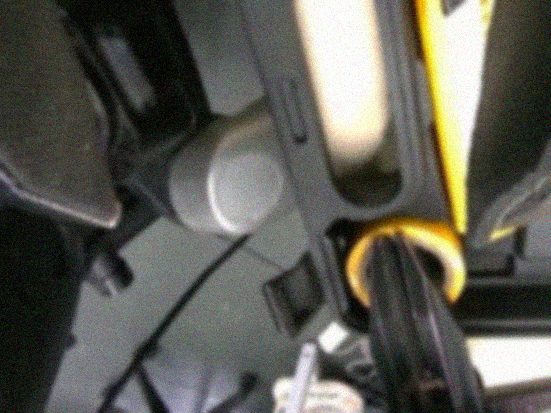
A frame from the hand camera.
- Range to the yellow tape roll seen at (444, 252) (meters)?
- about 0.199 m
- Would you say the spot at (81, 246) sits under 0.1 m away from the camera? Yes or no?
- no
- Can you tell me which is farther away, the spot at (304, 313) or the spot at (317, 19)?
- the spot at (304, 313)
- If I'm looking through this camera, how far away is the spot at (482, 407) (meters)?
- about 0.201 m
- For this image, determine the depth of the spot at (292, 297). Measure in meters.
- about 0.225 m
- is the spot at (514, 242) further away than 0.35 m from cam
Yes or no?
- no
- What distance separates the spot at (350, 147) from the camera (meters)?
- about 0.193 m
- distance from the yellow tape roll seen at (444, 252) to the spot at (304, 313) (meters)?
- about 0.068 m
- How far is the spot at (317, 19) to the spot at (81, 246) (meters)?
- about 0.191 m
